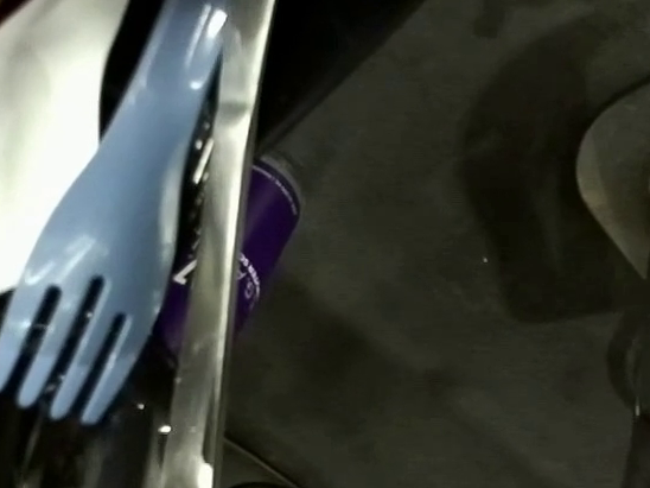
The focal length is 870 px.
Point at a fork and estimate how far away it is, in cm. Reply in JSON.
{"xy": [122, 207], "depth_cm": 16.9}
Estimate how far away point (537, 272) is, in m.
0.354
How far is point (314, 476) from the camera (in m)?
0.528
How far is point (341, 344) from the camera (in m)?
0.435
